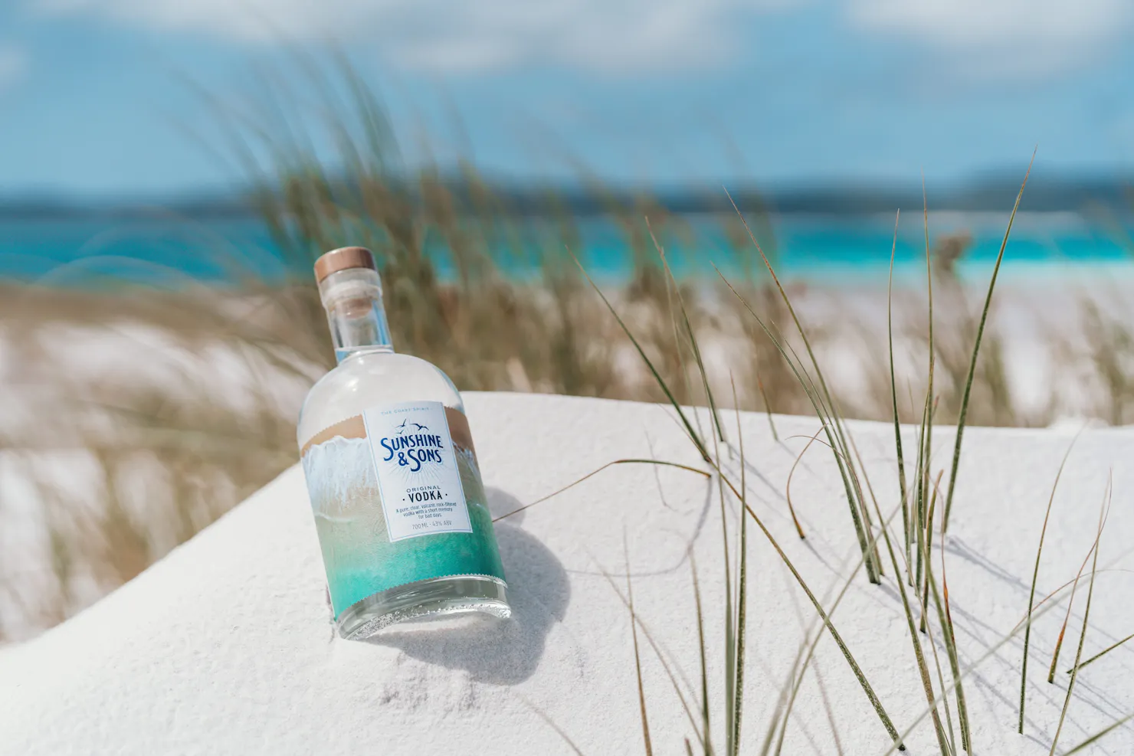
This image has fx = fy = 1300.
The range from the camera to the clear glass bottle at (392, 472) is 28.3 in.
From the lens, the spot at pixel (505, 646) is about 28.3 in away.
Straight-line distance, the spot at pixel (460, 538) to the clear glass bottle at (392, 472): 2.1 in.
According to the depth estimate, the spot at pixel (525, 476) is 34.0 in from the camera.
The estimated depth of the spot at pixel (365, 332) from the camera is 30.9 in.
